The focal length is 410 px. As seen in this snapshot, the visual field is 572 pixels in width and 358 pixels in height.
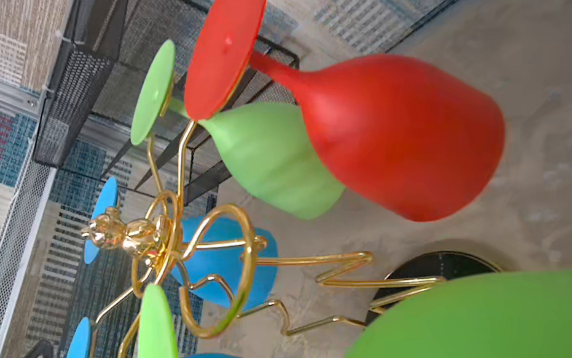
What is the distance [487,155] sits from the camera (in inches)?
10.60

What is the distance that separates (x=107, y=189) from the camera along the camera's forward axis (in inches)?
13.70

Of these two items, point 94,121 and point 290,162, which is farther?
point 94,121

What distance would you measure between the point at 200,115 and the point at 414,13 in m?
0.462

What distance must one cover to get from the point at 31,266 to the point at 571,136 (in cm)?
74.6

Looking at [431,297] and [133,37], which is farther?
[133,37]

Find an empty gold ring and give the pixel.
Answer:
[214, 277]

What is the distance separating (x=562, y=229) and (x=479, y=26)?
23.0 centimetres

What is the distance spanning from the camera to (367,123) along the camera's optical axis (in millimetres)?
241

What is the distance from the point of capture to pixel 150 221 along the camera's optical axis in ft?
0.795

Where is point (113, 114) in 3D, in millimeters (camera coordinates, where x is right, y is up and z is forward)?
(-335, 120, 773)

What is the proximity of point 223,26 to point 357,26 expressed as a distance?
1.408 feet

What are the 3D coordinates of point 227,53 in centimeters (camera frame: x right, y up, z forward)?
(-3.0, 5.7, 21.1)

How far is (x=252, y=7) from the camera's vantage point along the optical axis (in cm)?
19.4

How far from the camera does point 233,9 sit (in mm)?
214

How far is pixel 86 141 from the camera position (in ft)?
2.629

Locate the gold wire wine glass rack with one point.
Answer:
[159,245]

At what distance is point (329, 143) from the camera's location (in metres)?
0.250

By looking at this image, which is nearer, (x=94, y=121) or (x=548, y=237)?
(x=548, y=237)
